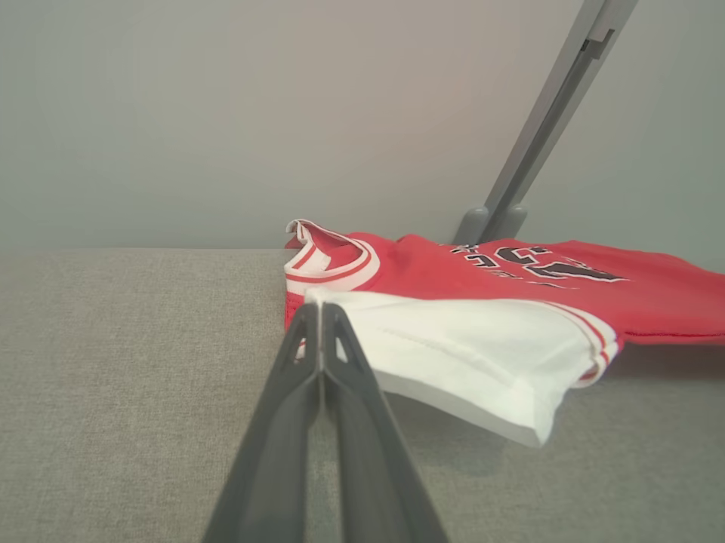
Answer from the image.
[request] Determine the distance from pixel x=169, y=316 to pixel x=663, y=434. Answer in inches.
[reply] 11.5 inches
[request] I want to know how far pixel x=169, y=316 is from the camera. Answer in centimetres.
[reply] 21.2 centimetres
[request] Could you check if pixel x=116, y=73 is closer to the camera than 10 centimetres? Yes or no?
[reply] no
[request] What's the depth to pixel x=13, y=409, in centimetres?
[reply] 15.4 centimetres
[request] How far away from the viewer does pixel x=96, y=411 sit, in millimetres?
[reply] 162 millimetres
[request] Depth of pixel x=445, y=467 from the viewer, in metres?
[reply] 0.168 metres
